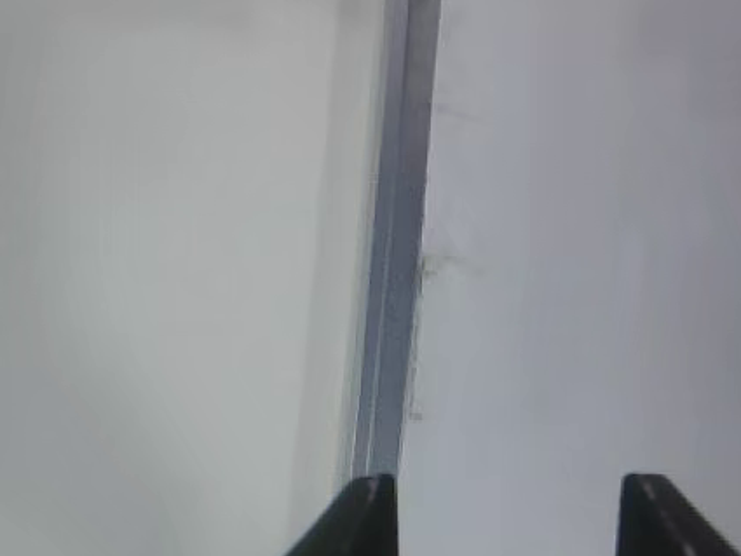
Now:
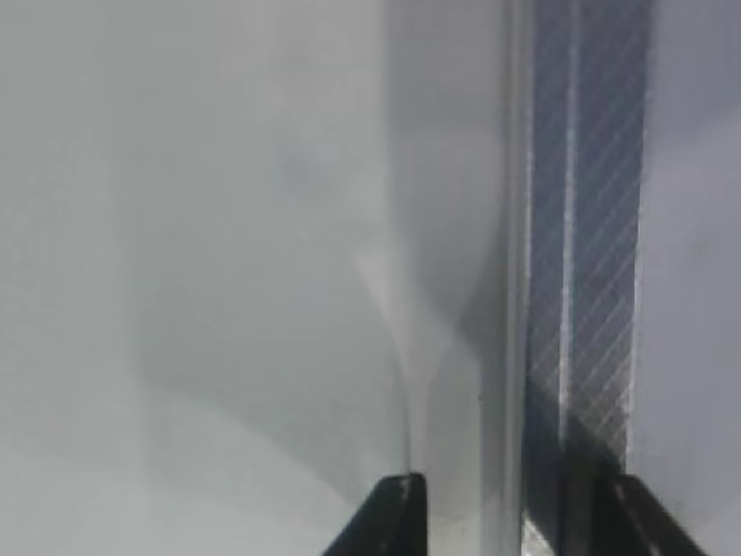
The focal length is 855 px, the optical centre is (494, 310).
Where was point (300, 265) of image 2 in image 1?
out of view
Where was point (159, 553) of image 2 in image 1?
[172, 8]
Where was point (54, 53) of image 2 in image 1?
out of view
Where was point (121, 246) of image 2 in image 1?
out of view
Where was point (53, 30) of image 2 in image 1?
out of view
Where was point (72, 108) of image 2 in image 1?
out of view
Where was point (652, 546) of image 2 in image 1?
on the gripper
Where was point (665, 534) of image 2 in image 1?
on the gripper
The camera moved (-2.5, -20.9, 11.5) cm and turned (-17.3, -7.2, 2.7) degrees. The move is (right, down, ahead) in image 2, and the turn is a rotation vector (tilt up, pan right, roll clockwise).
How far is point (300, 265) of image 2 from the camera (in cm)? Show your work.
In image 1: out of view, so can't triangulate
Depth by eye ~ 12.4 cm
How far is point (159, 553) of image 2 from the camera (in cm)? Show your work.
In image 1: (172, 8)
Lens distortion: small
With the camera's turn undone = (172, 8) rotated by (17.3, 7.2, -2.7) degrees = (226, -290)
Parallax in y = -290 - 553 = -843 px
Pixels from centre = -290 - 310 = -600 px
Depth = (focal length * move down - pixels from centre * move ahead) / parallax = (855 * (-20.9) - (-600) * 11.5) / (-843) = (-17869.5 - (-6900)) / (-843) = -10969.5 / (-843) = 13.0 cm
